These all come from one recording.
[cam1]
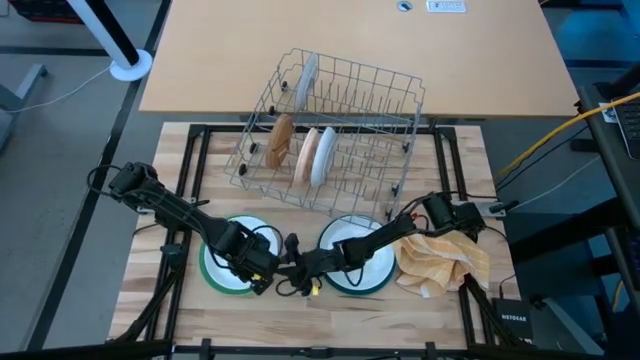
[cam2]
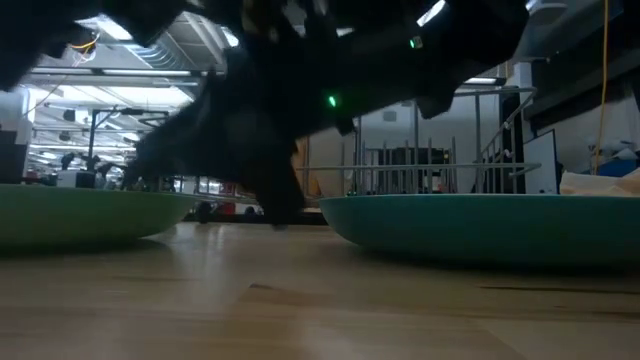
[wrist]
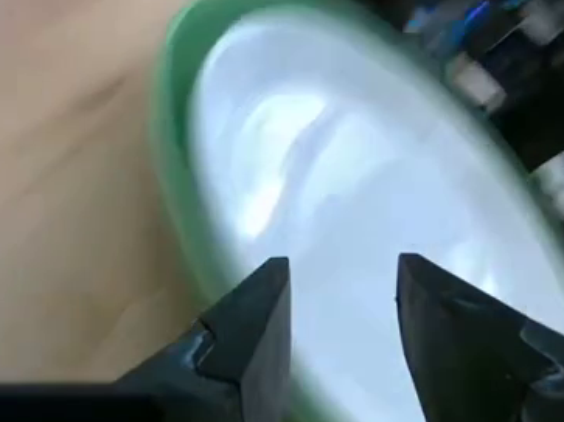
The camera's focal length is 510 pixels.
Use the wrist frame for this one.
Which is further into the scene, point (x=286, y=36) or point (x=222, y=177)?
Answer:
It's point (x=286, y=36).
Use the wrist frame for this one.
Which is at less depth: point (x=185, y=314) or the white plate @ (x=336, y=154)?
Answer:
It looks like point (x=185, y=314) is nearer.
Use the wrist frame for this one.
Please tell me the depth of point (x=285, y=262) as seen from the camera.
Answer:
It's 10.2 cm away.
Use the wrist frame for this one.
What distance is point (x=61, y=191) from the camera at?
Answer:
Depth: 15.5 cm.
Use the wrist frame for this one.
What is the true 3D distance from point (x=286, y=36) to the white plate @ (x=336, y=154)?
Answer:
Somewhere around 5.9 cm.
